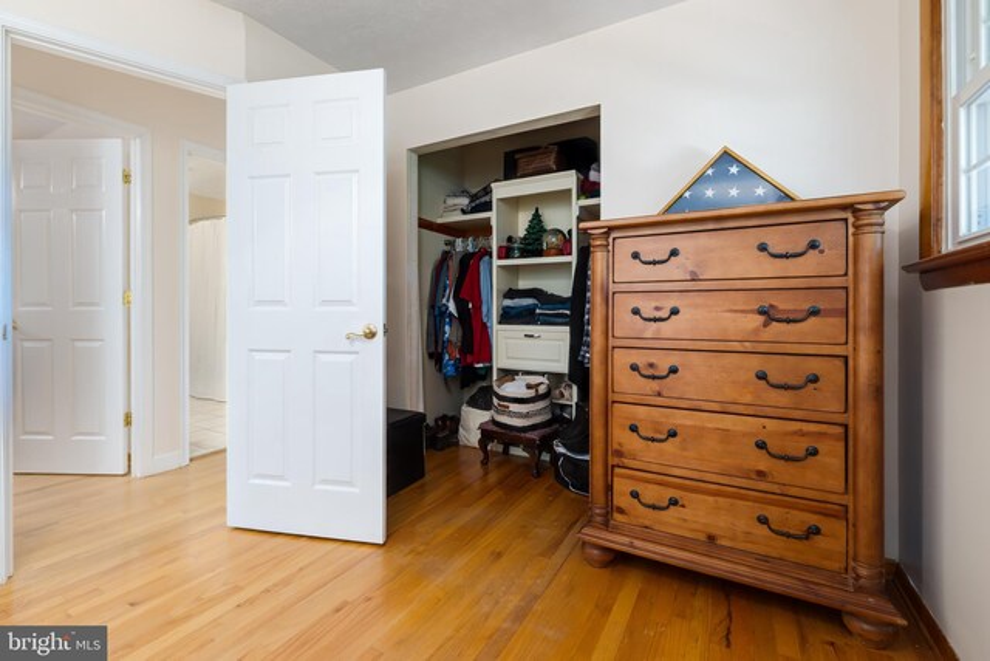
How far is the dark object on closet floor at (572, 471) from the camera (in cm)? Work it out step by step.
Edges: (555, 441), (588, 494)
Physical size: about 34.8 cm
Size in the image = sqrt((588 - 555)^2 + (494 - 441)^2) = 62 px
Focal length: about 440 px
Distance = focal length * physical size / size in the image = 440 * 34.8 / 62 = 247.0 cm
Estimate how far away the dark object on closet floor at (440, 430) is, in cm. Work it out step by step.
Edges: (442, 414), (442, 450)
Physical size: about 27.2 cm
Size in the image = 450 - 414 = 36 px
Distance = focal length * physical size / size in the image = 440 * 27.2 / 36 = 332.4 cm
